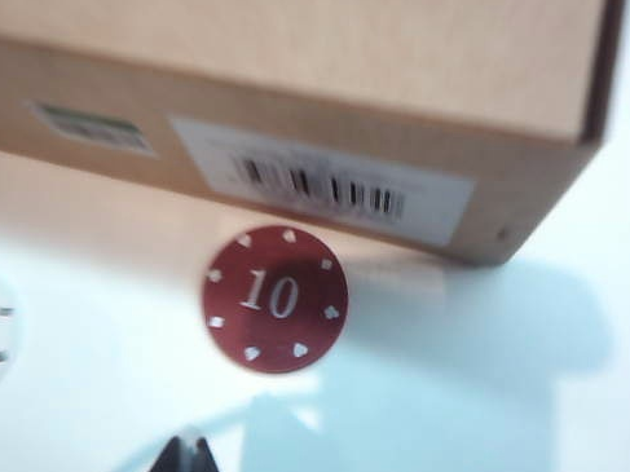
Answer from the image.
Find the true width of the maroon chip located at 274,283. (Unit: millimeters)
38 millimeters

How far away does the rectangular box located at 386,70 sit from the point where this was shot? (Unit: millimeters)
92 millimeters

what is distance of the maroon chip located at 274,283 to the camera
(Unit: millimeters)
153 millimeters

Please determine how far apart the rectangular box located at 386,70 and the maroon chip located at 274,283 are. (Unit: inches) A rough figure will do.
3 inches

